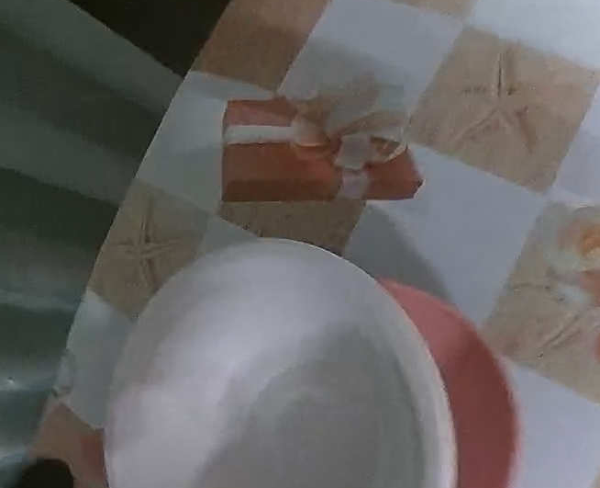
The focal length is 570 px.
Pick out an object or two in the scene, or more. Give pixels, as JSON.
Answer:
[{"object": "red plate", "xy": [480, 442]}]

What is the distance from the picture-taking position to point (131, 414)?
0.668 ft

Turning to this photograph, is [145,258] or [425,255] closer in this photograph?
[425,255]

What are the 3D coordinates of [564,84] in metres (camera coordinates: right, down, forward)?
(0.105, -0.070, 0.211)

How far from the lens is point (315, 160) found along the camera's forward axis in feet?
0.823

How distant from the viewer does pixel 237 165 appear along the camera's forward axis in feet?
0.877

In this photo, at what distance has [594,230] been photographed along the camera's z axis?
0.196 metres

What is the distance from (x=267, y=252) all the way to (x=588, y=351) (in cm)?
12.2

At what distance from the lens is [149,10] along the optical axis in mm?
1130

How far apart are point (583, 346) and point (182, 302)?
5.88 inches

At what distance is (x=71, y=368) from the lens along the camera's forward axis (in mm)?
293

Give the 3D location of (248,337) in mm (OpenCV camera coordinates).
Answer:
(-20, 34, 212)

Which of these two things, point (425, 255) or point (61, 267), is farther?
point (61, 267)

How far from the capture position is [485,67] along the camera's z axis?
8.93 inches

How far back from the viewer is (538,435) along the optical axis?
0.191 metres

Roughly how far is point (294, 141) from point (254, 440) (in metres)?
0.130

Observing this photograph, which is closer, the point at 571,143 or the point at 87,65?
the point at 571,143

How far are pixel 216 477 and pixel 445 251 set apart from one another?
128 millimetres
